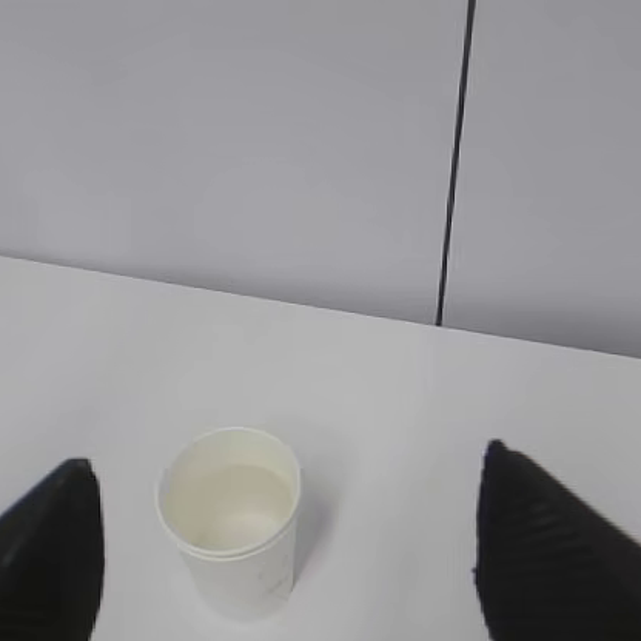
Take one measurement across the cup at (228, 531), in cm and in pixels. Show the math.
Real span ≈ 9.8 cm
Edge pixels: (228, 429), (228, 615)
Span in pixels = 615 - 429 = 186 px
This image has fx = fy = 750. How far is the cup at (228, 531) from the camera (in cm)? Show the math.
Depth = focal length * real span / span in pixels = 750 * 9.8 / 186 = 39.5 cm
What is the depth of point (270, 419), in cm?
52.1
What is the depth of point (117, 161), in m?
0.582
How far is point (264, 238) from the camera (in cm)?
59.3
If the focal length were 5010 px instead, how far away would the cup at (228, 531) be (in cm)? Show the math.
Depth = focal length * real span / span in pixels = 5010 * 9.8 / 186 = 264.0 cm
